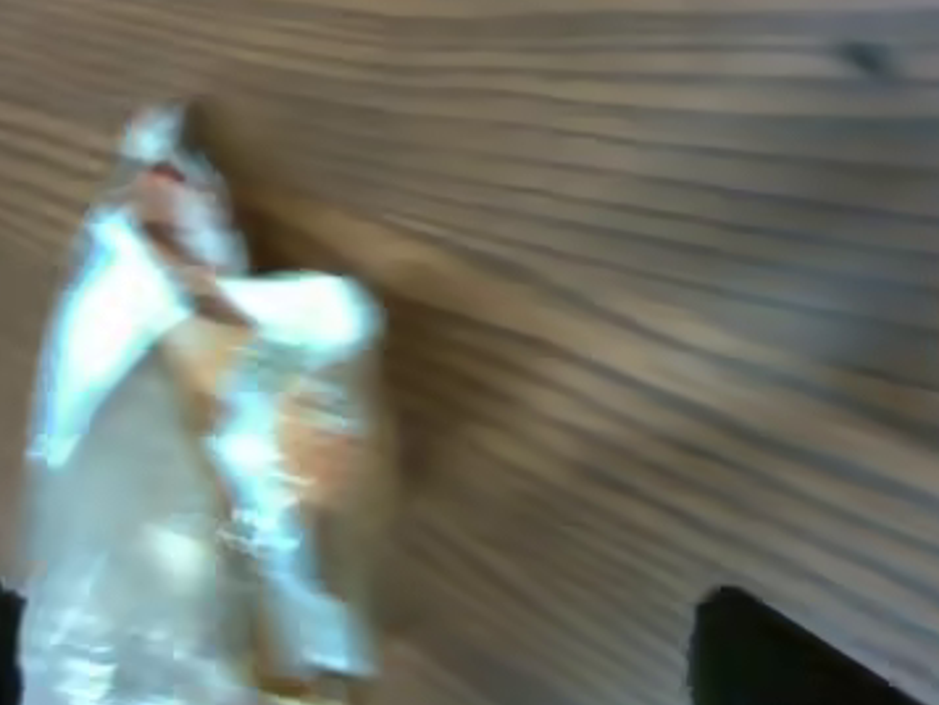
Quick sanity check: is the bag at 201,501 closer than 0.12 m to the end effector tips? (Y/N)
Y

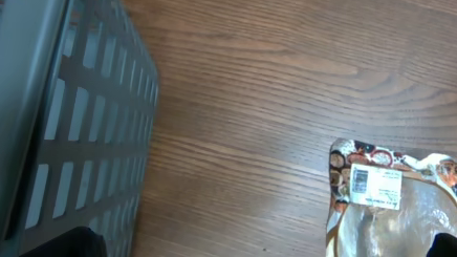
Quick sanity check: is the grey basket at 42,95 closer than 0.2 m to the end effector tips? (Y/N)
Y

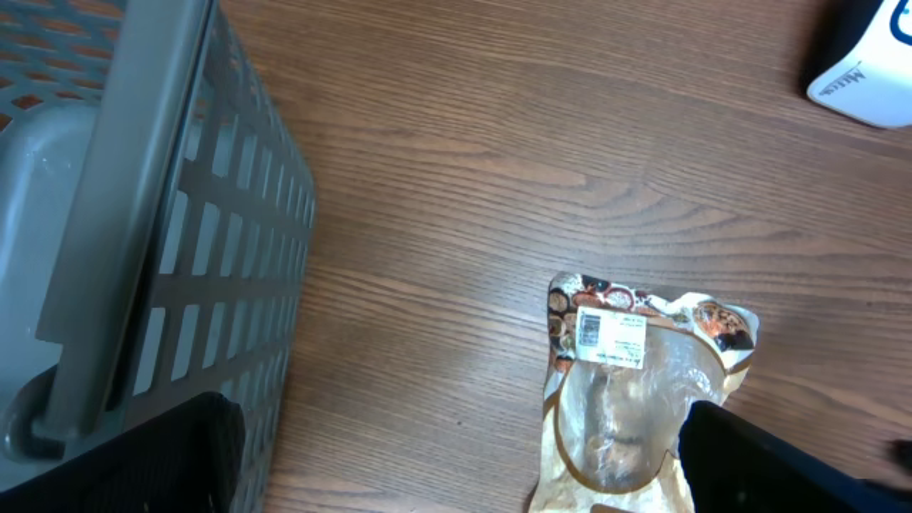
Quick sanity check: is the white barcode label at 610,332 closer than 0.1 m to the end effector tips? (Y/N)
N

